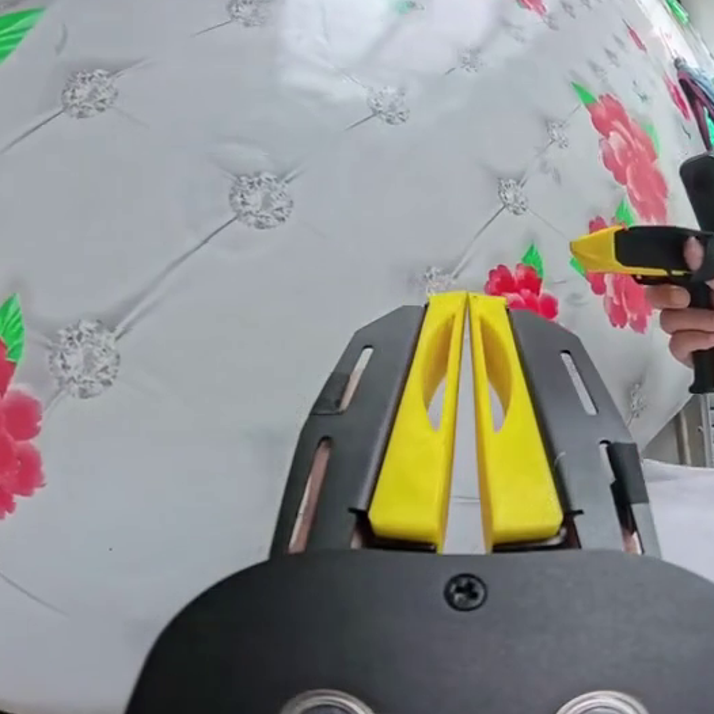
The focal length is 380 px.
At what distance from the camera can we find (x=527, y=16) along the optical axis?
31.1 centimetres

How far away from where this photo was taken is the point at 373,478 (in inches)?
2.92

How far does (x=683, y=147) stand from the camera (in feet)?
1.57

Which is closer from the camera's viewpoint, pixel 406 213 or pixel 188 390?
pixel 188 390

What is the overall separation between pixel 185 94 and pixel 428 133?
16.5cm

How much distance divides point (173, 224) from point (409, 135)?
0.535 ft

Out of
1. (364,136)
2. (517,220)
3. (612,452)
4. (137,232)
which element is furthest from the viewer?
(517,220)

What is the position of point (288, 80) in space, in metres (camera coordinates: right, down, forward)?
(-0.054, -0.165, 0.201)

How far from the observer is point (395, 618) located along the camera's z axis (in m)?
0.05

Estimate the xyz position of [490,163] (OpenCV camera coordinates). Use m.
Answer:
(0.099, -0.151, 0.260)

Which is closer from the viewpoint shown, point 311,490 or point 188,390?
point 311,490

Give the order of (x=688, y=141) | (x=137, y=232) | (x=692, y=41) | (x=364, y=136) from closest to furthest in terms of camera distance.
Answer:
1. (x=137, y=232)
2. (x=364, y=136)
3. (x=688, y=141)
4. (x=692, y=41)

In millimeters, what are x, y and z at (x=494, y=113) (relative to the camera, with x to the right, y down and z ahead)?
(108, -208, 267)

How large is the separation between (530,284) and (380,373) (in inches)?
8.63

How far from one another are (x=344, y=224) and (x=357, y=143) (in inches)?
2.29

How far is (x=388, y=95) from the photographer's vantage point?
0.749ft

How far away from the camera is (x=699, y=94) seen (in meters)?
0.57

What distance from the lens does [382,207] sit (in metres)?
0.22

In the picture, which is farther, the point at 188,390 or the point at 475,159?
the point at 475,159

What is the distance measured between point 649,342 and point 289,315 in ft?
1.19

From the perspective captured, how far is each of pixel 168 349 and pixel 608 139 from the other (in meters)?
0.50

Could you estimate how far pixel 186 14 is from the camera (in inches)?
6.83

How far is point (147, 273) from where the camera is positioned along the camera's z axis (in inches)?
6.75
